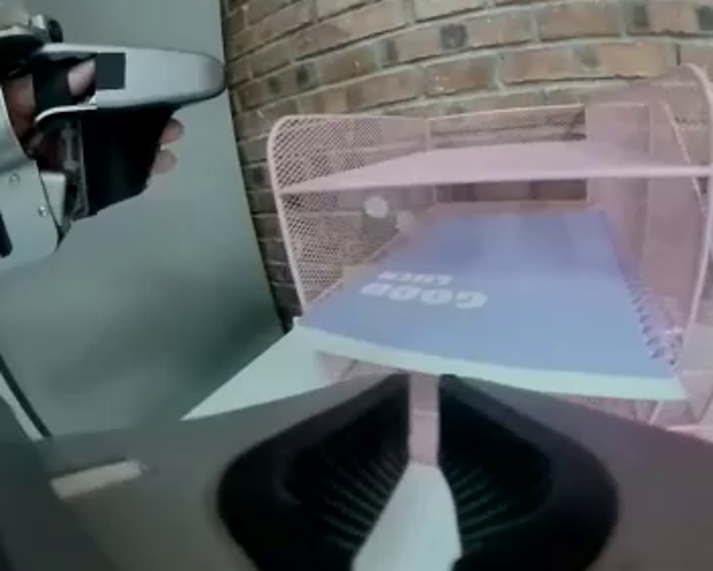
the spot at (482, 104)/the spot at (137, 226) farther from lens: the spot at (137, 226)
depth offset the spot at (334, 64) relative to the spot at (147, 94): 321mm
distance the spot at (147, 94) to the spot at (340, 55): 429mm
the spot at (340, 55) distance from lens: 437mm
the spot at (147, 261) observed depth: 482mm
